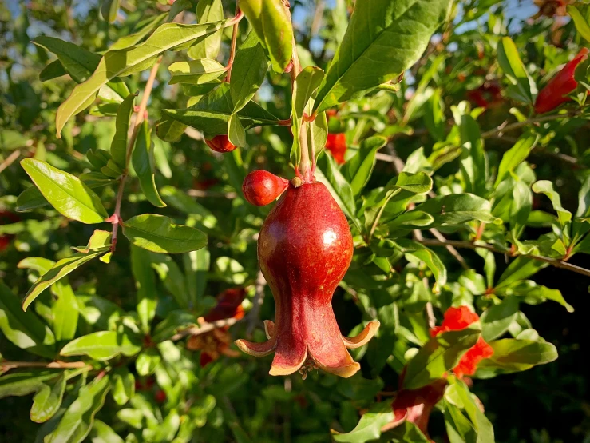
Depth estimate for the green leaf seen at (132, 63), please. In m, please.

0.166

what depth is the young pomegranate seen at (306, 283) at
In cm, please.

18.0

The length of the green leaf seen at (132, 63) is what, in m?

0.060

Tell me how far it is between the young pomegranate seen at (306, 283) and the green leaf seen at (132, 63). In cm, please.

8.6

